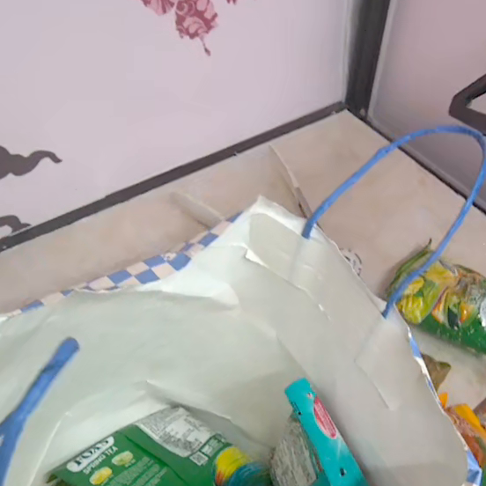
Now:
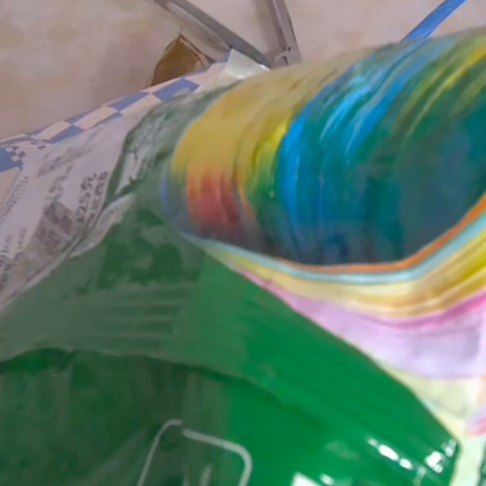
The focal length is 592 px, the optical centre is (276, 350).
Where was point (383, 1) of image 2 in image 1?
[391, 215]
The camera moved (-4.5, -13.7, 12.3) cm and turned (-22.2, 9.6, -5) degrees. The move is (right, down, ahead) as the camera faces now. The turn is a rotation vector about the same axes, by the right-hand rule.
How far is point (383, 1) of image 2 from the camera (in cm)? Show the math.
Same point in image 1: (391, 215)
Lens distortion: small, but non-square pixels can throw off triangulation
Depth by eye ~ 54.6 cm
